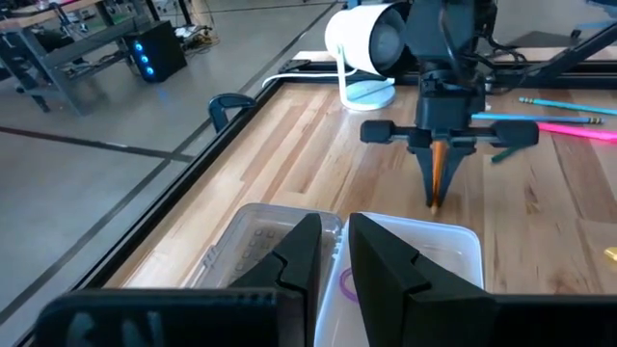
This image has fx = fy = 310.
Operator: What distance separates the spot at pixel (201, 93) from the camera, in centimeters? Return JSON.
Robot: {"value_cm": 299.1}
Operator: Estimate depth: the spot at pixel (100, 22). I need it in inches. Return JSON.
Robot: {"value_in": 141.6}
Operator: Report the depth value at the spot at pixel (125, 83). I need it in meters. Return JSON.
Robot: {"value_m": 3.544}
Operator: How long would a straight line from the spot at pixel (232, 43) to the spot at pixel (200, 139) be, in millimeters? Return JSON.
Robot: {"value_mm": 2361}
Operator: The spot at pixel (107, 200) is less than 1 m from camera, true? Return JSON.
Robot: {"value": false}
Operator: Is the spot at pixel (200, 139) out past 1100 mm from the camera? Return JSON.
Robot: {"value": true}
